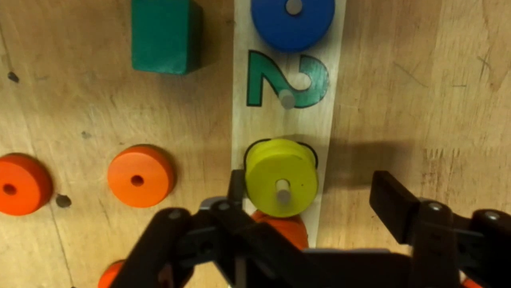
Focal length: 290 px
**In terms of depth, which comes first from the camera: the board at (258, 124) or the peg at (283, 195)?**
The peg

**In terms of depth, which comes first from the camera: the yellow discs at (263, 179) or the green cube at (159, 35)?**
The green cube

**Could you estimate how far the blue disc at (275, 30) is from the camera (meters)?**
0.13 m

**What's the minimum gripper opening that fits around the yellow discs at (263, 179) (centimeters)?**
4 cm

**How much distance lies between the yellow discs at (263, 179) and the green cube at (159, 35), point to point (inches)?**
3 in

